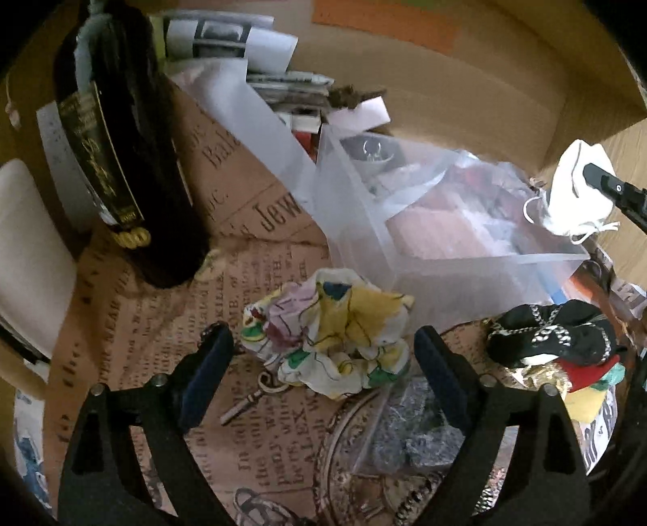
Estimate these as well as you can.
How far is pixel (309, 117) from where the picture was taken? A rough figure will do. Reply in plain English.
The camera sees pixel (309, 117) at a depth of 0.21 m.
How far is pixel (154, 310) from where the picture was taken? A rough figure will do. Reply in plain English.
The camera sees pixel (154, 310) at a depth of 0.15 m.
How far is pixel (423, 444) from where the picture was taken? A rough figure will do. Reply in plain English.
The camera sees pixel (423, 444) at a depth of 0.10 m.
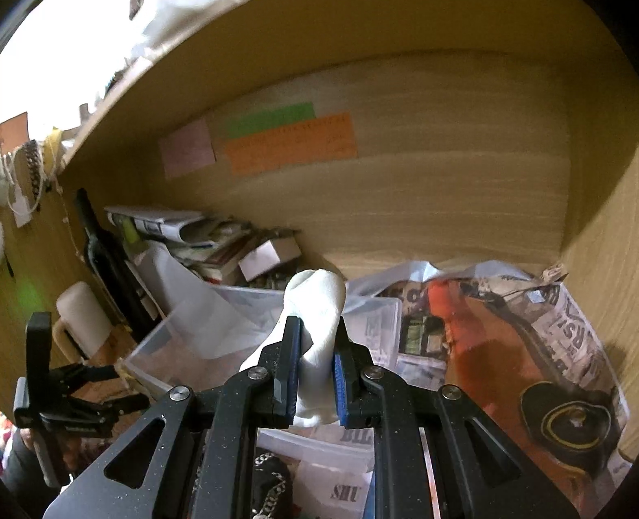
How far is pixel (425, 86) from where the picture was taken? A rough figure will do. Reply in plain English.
The camera sees pixel (425, 86) at a depth of 0.22 m.
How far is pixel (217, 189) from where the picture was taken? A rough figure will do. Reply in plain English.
The camera sees pixel (217, 189) at a depth of 0.40 m.
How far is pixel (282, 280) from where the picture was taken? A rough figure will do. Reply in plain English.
The camera sees pixel (282, 280) at a depth of 0.36 m.
